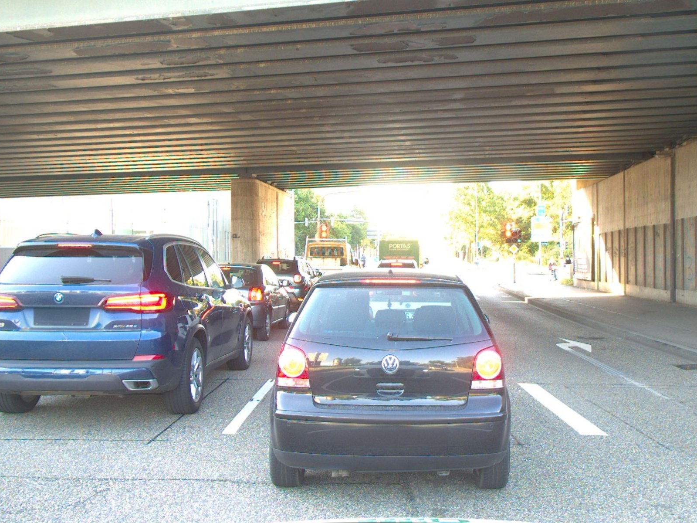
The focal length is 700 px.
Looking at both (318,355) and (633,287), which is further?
(633,287)

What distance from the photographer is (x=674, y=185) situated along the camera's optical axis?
2125 cm

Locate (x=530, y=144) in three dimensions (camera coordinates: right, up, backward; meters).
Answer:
(6.17, 3.79, -23.57)

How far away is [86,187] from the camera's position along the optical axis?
3652 centimetres

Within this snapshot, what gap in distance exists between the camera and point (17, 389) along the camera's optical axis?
6183 millimetres

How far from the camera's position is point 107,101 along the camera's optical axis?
1676 cm

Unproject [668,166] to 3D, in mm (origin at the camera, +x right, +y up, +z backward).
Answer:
(10074, 2856, -21730)

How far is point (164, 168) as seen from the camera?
1145 inches

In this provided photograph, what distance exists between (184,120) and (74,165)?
36.6ft

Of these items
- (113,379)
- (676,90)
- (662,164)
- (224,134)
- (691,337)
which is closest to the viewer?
(113,379)

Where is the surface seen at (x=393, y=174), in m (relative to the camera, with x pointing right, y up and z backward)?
(2.05, 3.81, -32.12)

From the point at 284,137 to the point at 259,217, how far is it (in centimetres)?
985

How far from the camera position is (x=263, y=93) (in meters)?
15.8

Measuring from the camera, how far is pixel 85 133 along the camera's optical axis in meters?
20.6

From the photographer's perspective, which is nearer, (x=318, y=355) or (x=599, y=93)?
(x=318, y=355)

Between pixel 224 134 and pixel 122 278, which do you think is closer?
pixel 122 278

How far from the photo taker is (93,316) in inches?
245

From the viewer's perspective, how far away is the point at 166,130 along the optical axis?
786 inches

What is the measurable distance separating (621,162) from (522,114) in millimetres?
11570

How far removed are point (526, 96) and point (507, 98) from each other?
1.45 feet

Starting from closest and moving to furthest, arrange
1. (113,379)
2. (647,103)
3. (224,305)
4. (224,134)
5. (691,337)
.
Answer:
(113,379) → (224,305) → (691,337) → (647,103) → (224,134)

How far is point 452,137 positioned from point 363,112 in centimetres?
485

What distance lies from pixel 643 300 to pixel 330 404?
812 inches
